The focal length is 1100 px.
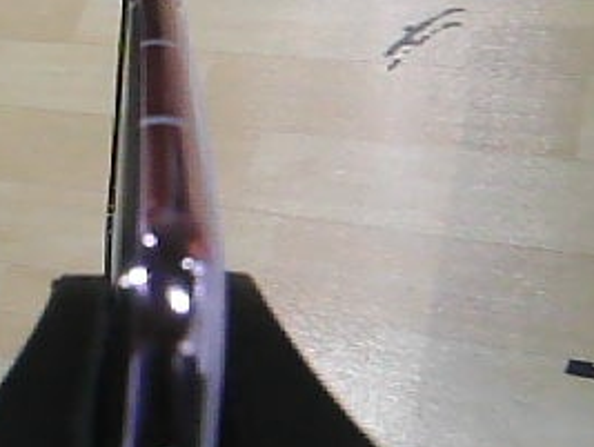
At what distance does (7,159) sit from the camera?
1564 mm

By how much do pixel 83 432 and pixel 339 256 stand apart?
1.29m

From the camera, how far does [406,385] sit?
1279mm

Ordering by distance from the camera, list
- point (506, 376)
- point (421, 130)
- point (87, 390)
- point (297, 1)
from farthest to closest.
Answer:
point (297, 1) → point (421, 130) → point (506, 376) → point (87, 390)

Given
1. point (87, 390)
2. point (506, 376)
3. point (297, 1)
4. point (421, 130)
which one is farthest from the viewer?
point (297, 1)

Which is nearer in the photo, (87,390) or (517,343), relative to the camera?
(87,390)

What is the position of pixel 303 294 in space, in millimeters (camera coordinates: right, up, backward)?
(9, -85, -1357)

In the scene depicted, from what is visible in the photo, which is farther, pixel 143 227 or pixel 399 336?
pixel 399 336

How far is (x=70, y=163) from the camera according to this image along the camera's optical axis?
1532 millimetres

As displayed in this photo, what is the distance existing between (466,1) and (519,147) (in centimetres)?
25.2

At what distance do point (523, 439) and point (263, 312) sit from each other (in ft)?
3.81

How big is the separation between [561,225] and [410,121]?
234 millimetres

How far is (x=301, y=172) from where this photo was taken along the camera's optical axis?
1.44m

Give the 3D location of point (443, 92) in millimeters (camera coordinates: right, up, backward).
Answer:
(192, 172, -1461)

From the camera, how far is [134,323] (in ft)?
0.32

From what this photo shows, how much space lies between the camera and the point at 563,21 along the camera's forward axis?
4.842ft

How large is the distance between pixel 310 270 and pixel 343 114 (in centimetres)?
23.1

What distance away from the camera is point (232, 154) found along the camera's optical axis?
1.48 metres

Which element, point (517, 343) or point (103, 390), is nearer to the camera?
point (103, 390)

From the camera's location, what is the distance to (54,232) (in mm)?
1482

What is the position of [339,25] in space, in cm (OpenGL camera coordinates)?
(6.3, 27.9, -155.3)

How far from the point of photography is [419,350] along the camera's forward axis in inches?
51.01
